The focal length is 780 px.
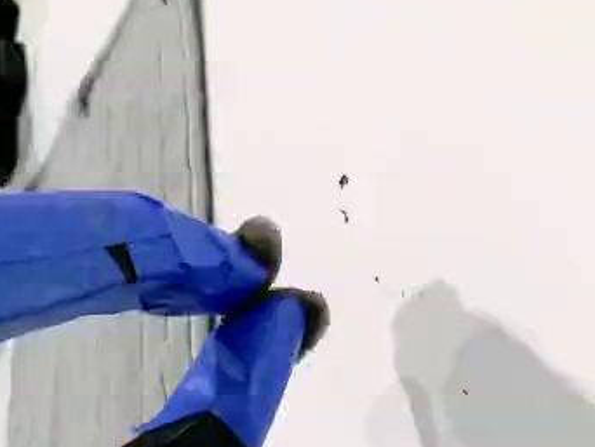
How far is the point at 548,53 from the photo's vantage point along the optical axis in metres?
0.129

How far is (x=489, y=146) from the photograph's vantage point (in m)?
0.136

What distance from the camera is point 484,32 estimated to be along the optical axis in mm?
143

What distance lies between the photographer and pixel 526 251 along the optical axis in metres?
0.125

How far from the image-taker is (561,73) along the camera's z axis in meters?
0.126

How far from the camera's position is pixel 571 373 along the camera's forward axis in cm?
11.5

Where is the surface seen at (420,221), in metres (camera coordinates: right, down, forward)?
(0.023, 0.000, 0.149)

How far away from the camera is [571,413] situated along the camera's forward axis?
0.374 feet

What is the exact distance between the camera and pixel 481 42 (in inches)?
5.64

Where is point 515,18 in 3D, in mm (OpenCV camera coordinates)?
(38, -36, 136)

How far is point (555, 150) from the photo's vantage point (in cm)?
12.4

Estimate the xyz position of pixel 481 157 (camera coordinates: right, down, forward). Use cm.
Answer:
(3.3, -1.2, 13.8)
